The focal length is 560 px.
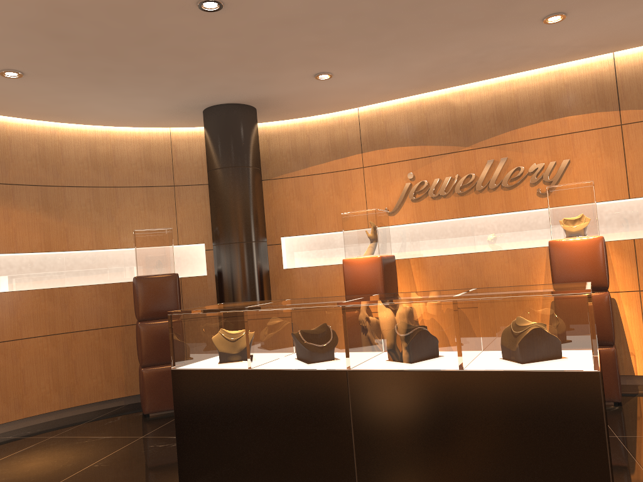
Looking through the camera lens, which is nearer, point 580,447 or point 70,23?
point 580,447

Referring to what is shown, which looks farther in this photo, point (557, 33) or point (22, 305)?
point (22, 305)

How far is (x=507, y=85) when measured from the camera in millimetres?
6056

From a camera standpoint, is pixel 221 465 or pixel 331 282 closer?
pixel 221 465

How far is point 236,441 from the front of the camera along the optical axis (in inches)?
133

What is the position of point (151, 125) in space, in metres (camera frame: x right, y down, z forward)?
(-2.06, -1.40, 6.75)

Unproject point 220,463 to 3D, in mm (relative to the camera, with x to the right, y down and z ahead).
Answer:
(-621, 1372, 3432)

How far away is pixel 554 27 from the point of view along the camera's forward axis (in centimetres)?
477

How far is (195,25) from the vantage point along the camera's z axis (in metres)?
4.17

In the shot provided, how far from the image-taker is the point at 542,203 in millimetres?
5893

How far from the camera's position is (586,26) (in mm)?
4805

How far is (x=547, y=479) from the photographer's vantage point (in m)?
2.61

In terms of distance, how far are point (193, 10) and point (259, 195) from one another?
2587 millimetres

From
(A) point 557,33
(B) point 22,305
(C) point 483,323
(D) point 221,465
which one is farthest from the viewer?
(B) point 22,305

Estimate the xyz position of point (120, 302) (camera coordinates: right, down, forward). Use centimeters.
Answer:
(-239, 73, 661)

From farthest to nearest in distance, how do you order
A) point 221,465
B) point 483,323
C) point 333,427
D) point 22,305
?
point 22,305
point 221,465
point 333,427
point 483,323

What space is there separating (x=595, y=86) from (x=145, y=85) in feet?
14.7

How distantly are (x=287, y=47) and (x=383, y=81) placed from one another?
146 centimetres

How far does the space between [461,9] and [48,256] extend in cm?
495

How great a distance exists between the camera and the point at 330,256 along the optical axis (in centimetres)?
693

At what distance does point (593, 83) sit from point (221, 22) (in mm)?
3839

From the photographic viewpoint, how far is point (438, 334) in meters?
2.85

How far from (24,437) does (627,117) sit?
22.2 ft
